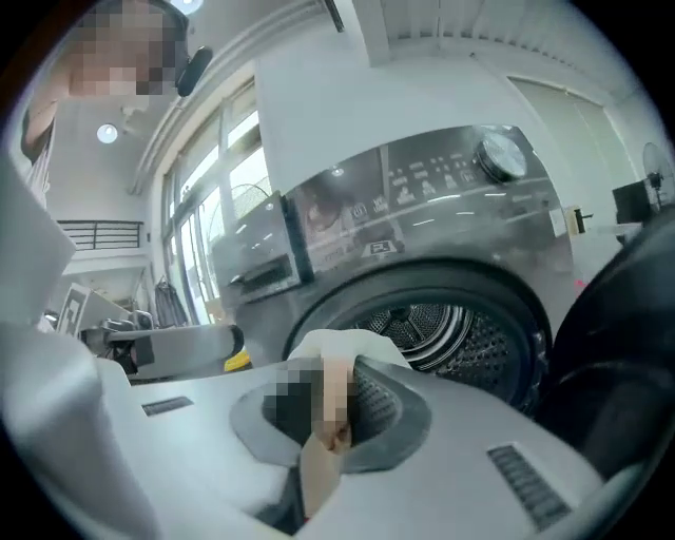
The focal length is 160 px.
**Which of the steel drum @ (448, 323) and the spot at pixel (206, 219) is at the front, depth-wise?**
the steel drum @ (448, 323)

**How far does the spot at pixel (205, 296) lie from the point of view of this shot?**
202.5cm

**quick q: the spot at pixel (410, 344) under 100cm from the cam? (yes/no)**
yes

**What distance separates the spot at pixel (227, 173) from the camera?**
174.6cm

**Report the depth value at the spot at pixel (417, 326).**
63.6cm

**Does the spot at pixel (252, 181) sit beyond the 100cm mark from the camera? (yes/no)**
yes

